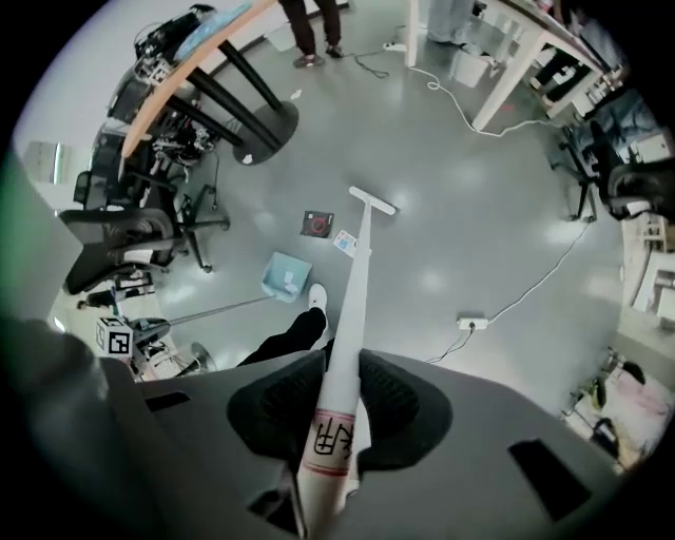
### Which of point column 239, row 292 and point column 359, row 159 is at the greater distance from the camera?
point column 239, row 292

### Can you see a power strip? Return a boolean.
true

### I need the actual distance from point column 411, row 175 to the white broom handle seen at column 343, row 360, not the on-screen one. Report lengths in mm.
951 millimetres

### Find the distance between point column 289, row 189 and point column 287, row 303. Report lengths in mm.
712 millimetres

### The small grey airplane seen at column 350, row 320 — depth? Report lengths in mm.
not visible

